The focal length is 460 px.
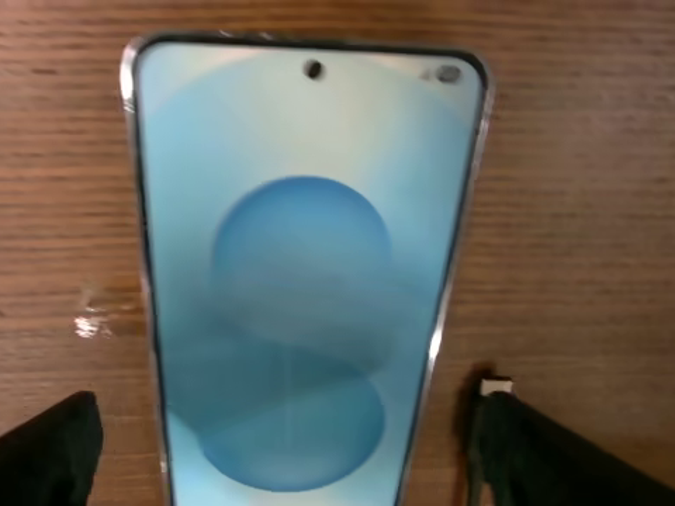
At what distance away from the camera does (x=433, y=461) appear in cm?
14.8

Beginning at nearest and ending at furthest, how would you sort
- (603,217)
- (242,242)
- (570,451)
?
(570,451), (242,242), (603,217)

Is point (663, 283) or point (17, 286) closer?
point (17, 286)

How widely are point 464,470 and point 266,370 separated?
0.08m

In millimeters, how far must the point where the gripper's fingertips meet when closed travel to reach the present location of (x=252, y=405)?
27

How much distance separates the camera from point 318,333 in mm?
112

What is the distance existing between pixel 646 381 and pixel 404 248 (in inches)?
3.84

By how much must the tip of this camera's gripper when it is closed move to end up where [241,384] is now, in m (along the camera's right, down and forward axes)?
(-0.015, -0.001, 0.020)

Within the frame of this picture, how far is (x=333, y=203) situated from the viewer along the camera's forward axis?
0.325 feet

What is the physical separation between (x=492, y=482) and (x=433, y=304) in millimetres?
41

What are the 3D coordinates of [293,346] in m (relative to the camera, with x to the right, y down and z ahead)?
(-0.011, 0.023, 0.112)

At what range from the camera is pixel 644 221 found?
0.403 ft

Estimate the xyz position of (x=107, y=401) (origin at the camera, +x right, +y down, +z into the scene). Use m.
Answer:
(-0.063, 0.040, 0.118)

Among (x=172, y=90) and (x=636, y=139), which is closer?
(x=172, y=90)

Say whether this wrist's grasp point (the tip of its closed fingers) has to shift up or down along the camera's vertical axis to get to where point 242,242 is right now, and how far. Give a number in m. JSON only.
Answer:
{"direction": "up", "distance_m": 0.036}

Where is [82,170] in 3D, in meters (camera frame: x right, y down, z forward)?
(-0.055, -0.018, 0.093)

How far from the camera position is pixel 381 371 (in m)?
0.12

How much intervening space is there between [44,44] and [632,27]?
0.12 meters

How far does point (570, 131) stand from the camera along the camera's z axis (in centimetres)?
10.9

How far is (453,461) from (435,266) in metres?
0.07

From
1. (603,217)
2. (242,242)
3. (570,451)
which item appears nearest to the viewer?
(570,451)

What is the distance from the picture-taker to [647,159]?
11.5 cm

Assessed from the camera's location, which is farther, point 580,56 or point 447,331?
point 447,331

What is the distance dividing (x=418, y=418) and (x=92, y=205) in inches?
4.13

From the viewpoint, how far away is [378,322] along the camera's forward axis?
4.49 inches

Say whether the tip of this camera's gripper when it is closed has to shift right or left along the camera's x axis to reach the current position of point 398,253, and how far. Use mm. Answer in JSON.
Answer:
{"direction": "right", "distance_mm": 24}

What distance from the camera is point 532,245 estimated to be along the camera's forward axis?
0.394ft
